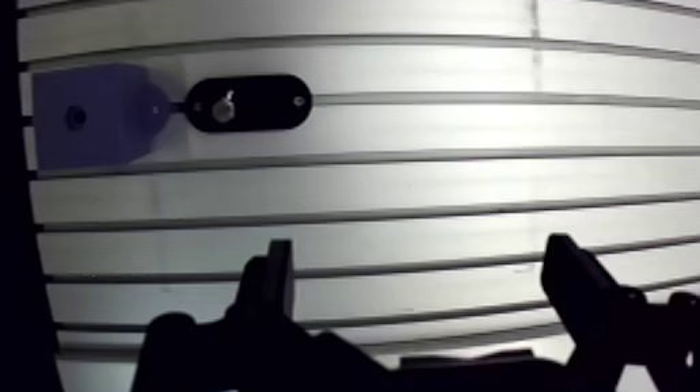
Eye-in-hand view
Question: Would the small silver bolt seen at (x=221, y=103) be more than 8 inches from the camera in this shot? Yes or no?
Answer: Yes.

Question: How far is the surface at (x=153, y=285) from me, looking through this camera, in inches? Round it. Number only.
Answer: 17

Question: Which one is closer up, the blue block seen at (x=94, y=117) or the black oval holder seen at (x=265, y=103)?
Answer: blue block

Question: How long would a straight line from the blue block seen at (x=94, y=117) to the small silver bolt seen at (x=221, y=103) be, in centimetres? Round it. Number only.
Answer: 10

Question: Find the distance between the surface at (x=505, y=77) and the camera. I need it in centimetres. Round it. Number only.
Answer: 44

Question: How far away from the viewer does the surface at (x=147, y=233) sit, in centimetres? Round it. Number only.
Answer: 43

